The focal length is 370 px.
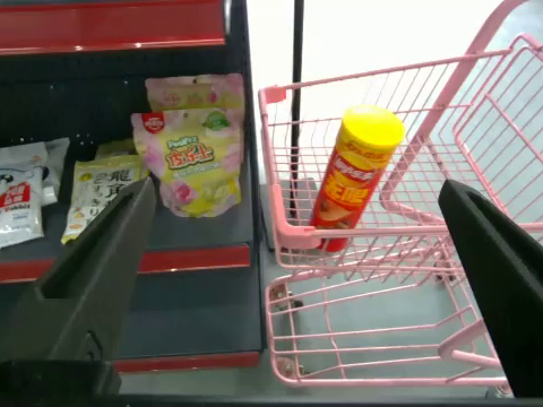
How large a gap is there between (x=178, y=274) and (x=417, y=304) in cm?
73.0

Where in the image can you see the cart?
(449, 113)

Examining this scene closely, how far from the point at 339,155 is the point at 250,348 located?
0.676 meters

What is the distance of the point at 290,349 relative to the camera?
0.988 m

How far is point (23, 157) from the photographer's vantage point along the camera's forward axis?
0.731 metres

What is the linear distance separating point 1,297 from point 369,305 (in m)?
1.048

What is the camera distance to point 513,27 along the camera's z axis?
8.181 ft

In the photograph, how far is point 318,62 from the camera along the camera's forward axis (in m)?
2.182

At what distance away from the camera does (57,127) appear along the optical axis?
783mm

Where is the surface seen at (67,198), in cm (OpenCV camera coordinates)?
(-40.2, -1.0, 72.4)

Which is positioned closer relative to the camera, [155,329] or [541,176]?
[155,329]

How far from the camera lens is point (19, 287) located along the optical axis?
1.016 meters

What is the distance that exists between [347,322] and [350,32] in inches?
77.69

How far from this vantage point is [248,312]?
0.985 m

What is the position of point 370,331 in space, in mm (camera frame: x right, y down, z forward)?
(283, 369, 1068)

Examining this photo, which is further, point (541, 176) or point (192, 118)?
point (541, 176)

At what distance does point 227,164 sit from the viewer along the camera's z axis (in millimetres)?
633

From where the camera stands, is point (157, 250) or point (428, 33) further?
point (428, 33)
